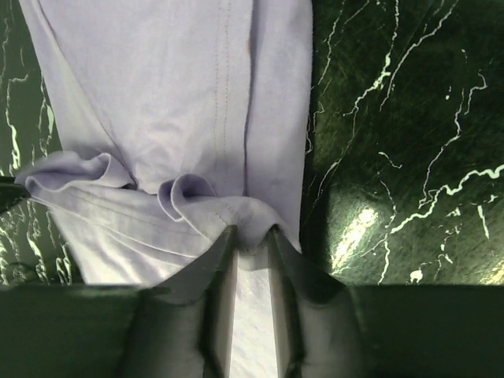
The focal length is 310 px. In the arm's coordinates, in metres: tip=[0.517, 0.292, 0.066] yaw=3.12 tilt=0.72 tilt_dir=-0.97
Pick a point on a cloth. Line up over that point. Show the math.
Cloth: at (179, 98)
Where the gripper would land: (262, 223)
Offset right in the picture ≈ -0.069 m
Offset up in the picture ≈ 0.063 m
Picture right, in the arm's axes = (cos(yaw), sin(yaw)) = (cos(3.12), sin(3.12)) = (-1.000, 0.022)
Picture up, in the arm's axes = (-sin(yaw), cos(yaw)) = (-0.022, -1.000)
Move = offset right * picture right + offset up * picture up = -0.069 * (-1.000, 0.022) + 0.063 * (-0.022, -1.000) = (0.068, -0.065) m
Target = tip + move = (0.517, 0.292) + (0.068, -0.065) = (0.585, 0.227) m
Length of the move = sqrt(0.068^2 + (-0.065)^2) = 0.094 m
Lined up already (within 0.02 m)? 0.094 >= 0.02, so no
